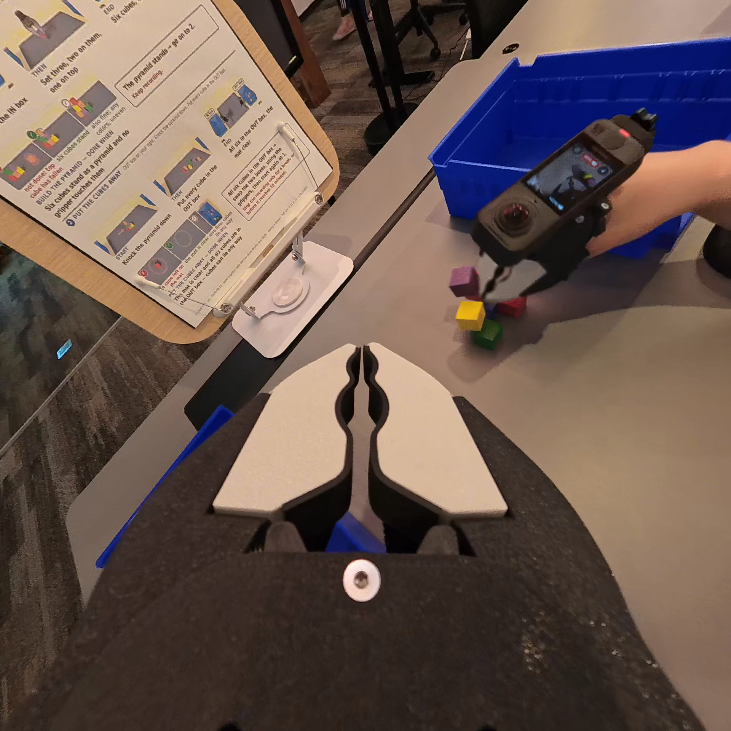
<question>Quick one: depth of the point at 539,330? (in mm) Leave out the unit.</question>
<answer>366</answer>
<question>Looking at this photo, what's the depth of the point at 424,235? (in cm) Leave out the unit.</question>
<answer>50.3</answer>
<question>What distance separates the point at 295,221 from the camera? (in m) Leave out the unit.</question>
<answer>0.404</answer>
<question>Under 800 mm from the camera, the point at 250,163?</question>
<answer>Yes</answer>
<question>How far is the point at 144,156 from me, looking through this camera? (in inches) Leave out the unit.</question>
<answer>12.6</answer>
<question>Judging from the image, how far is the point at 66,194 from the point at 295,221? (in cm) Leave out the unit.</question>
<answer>22.5</answer>
